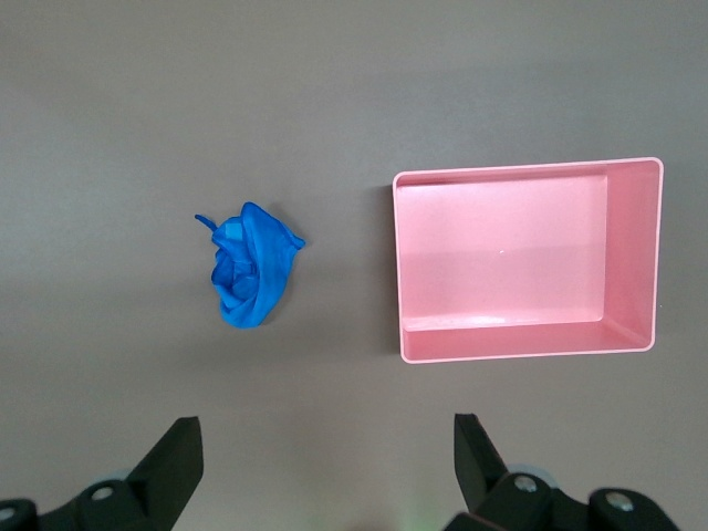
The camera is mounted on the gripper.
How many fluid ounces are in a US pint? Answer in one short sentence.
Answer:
There are 16 US fluid ounces in a US pint.
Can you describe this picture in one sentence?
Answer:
A crumpled blue cloth and an empty pink bin sit apart on a plain grey surface, with two black gripper fingers showing at the bottom edge.
Tell me the distance between the camera and the pink bin at pixel (509, 339). Measure in mm. Leave out the unit.
Answer:
594
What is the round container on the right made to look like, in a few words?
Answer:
It's rectangular, not round.
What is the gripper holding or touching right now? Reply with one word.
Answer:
Nothing
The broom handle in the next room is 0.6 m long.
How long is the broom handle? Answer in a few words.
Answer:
0.6 m
